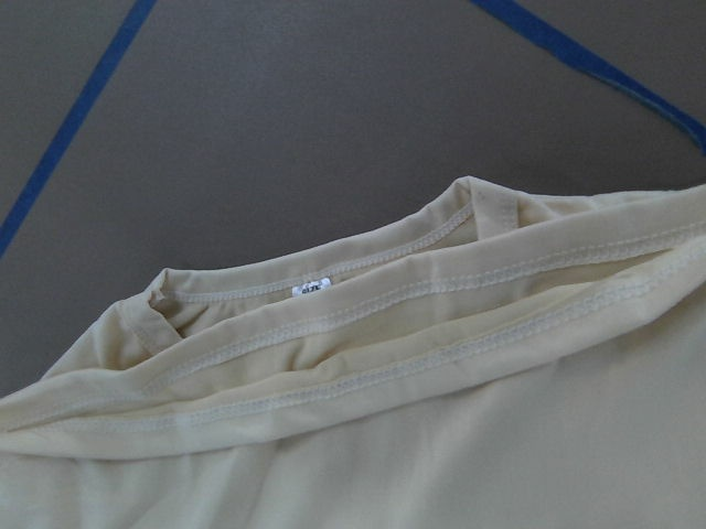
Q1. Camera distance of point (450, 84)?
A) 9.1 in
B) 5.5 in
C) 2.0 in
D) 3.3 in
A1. A)

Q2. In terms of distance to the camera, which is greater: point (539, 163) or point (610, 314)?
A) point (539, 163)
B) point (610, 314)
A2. A)

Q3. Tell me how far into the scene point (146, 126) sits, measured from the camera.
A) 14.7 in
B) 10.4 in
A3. B)

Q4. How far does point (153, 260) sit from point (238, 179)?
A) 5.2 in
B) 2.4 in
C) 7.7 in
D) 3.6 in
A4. B)

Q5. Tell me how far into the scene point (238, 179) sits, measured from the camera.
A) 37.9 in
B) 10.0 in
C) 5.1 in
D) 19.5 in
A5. B)

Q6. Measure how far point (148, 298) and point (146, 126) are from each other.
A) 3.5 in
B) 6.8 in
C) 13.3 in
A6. A)

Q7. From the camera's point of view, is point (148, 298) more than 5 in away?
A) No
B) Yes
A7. B)

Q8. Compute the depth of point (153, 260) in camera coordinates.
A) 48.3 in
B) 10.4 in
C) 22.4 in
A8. B)

